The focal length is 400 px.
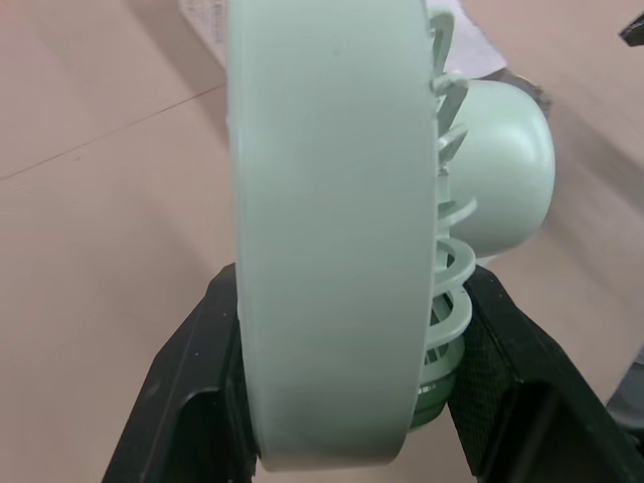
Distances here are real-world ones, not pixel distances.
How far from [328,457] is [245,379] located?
0.020 meters

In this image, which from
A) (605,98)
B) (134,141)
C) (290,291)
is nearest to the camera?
(290,291)

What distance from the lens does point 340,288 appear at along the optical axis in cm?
5.6

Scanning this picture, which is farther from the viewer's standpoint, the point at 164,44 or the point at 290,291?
the point at 164,44

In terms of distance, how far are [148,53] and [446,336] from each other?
369 mm

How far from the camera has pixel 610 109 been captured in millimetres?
426

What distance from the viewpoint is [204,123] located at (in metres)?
0.318

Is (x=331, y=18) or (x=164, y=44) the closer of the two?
(x=331, y=18)

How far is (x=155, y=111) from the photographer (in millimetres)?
314

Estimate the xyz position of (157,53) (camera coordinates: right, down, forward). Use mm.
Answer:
(-142, -161, 341)

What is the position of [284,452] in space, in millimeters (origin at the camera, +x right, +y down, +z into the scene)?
(-6, 34, 64)

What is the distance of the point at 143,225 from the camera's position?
264mm

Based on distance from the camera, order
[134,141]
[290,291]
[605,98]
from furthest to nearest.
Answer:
[605,98] > [134,141] > [290,291]

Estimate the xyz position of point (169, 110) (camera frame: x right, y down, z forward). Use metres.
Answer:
(-0.123, -0.105, 0.318)

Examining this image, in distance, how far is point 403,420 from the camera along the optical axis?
0.201ft

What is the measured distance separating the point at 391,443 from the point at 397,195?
0.040 meters

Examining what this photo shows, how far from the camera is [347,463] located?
0.221 ft

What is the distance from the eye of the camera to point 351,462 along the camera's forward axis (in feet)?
0.219

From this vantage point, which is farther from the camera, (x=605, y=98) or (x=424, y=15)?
(x=605, y=98)

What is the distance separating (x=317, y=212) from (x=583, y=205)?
384 millimetres

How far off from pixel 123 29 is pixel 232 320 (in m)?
0.378

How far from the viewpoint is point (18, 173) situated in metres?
0.267

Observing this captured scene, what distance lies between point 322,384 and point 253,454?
0.020 m
